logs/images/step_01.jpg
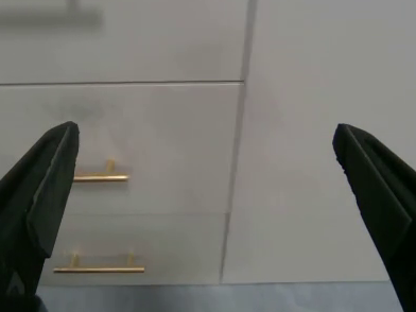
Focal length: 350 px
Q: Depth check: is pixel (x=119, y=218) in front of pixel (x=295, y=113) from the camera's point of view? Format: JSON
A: {"estimate": false}
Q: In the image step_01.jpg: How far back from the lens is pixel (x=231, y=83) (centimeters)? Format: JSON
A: {"estimate_cm": 36.3}
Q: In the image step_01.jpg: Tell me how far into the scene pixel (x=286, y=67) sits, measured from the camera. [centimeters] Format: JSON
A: {"estimate_cm": 35.4}
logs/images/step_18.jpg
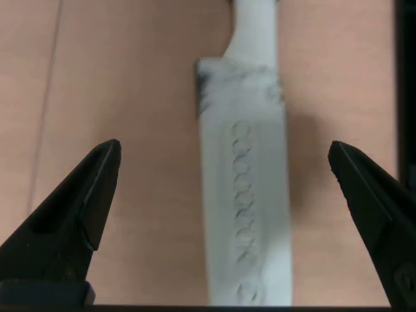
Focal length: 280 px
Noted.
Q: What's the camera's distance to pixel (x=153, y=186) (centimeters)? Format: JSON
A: {"estimate_cm": 16.9}
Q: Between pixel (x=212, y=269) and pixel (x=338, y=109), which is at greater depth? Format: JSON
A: {"estimate": "pixel (x=338, y=109)"}
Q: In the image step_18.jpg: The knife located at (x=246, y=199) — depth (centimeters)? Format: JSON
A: {"estimate_cm": 15.8}
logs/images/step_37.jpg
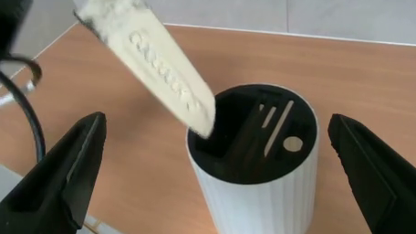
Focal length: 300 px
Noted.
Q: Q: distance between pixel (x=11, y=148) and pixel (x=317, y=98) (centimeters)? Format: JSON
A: {"estimate_cm": 76.0}
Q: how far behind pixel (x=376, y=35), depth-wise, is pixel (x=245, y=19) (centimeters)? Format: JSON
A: {"estimate_cm": 13.0}
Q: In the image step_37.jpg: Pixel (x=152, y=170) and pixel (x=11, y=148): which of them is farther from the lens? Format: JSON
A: {"estimate": "pixel (x=11, y=148)"}
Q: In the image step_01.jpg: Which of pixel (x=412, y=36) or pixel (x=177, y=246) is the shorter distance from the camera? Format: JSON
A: {"estimate": "pixel (x=412, y=36)"}
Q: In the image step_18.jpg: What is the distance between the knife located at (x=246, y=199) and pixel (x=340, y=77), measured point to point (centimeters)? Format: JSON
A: {"estimate_cm": 10.4}
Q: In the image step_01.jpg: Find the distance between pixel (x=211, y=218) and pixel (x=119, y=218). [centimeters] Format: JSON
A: {"estimate_cm": 13.9}
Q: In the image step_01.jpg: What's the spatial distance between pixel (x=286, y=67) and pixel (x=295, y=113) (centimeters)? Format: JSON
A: {"estimate_cm": 6.3}
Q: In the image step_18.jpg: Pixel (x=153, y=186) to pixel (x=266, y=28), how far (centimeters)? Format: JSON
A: {"estimate_cm": 12.0}
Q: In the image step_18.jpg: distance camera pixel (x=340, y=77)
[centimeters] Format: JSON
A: {"estimate_cm": 18.6}
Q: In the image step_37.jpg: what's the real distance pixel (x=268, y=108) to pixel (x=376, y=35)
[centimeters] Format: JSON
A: {"estimate_cm": 45.4}
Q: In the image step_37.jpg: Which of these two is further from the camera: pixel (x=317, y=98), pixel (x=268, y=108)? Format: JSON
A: {"estimate": "pixel (x=317, y=98)"}
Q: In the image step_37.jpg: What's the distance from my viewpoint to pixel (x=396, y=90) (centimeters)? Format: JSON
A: {"estimate_cm": 60.8}
